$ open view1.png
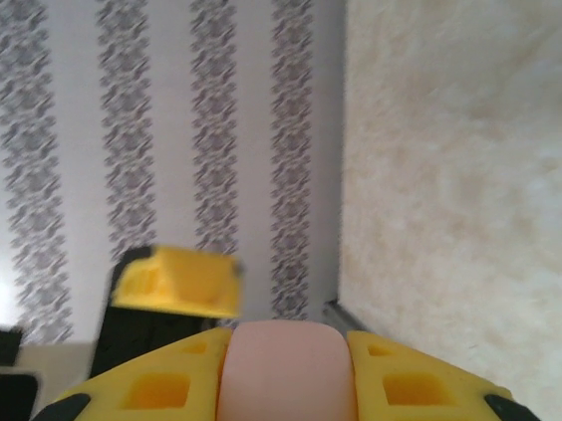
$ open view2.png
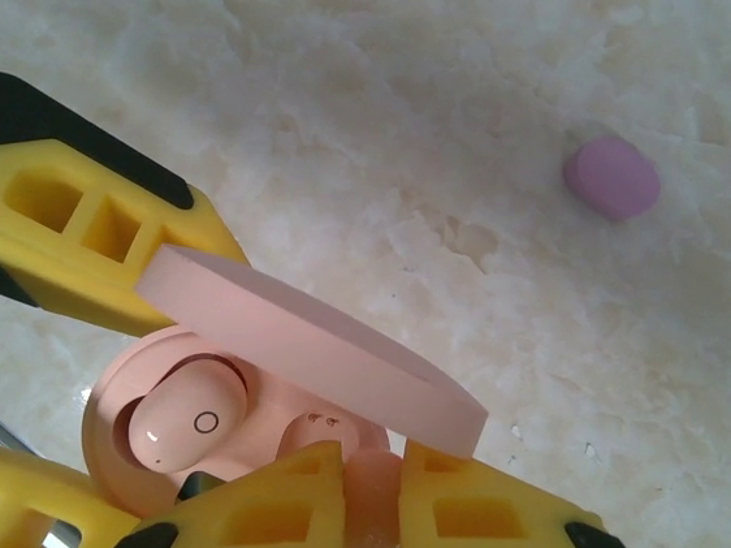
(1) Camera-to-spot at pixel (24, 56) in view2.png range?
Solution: 345 millimetres
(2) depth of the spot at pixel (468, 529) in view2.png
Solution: 72 millimetres
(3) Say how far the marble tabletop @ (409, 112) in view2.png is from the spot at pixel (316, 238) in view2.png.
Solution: 109 millimetres
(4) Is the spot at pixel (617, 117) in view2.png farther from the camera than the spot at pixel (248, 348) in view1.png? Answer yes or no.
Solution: yes
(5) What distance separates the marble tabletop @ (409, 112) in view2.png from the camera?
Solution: 353 millimetres
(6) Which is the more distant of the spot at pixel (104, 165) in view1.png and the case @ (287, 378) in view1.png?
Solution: the spot at pixel (104, 165) in view1.png
